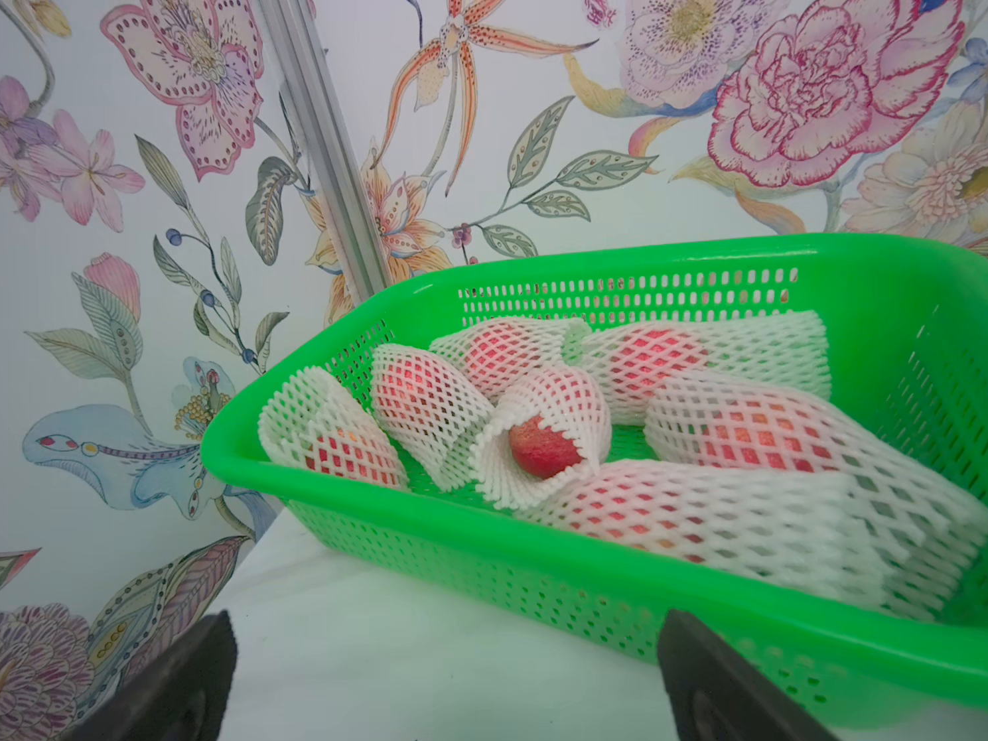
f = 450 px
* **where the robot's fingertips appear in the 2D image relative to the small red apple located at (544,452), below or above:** below
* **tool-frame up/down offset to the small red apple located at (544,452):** 0.031 m down
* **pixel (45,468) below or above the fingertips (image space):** above
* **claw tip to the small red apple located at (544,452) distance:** 0.123 m
